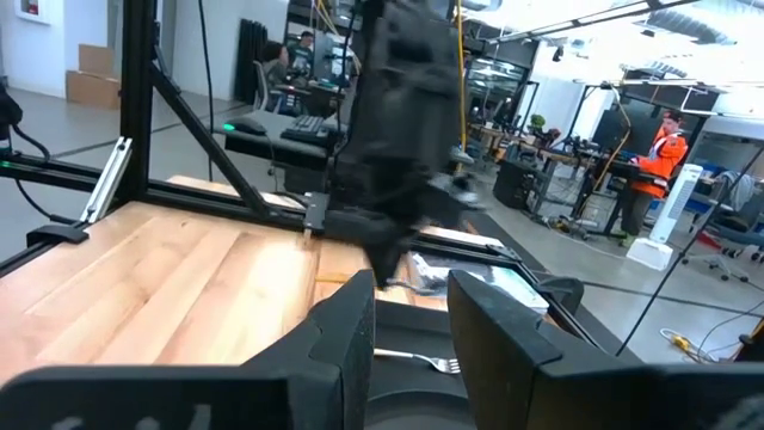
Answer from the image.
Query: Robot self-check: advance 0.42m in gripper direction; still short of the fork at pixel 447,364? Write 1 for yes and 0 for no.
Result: 0
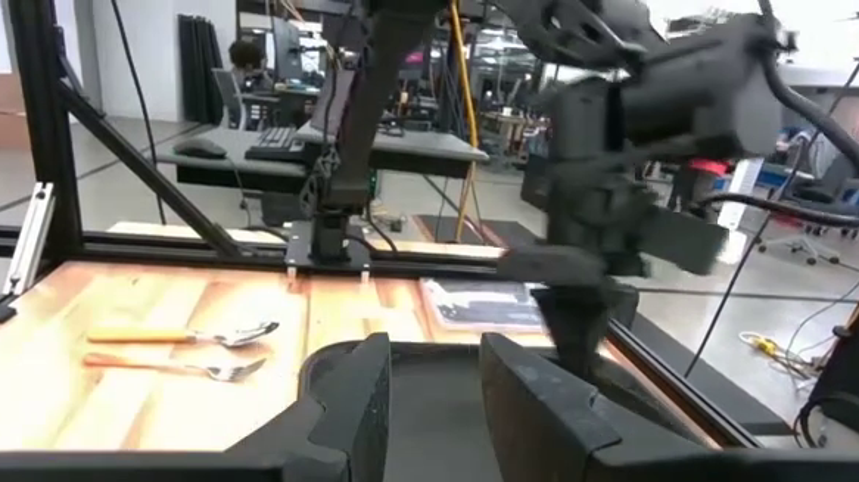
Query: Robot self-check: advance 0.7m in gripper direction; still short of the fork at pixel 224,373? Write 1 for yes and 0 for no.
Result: 0
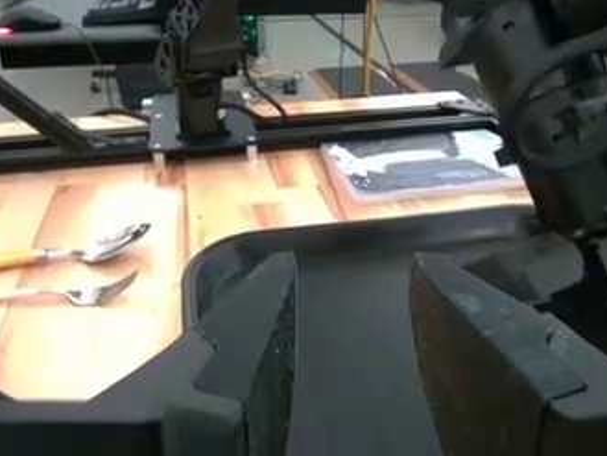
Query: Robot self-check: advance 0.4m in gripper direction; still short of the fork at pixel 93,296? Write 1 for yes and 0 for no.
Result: 0
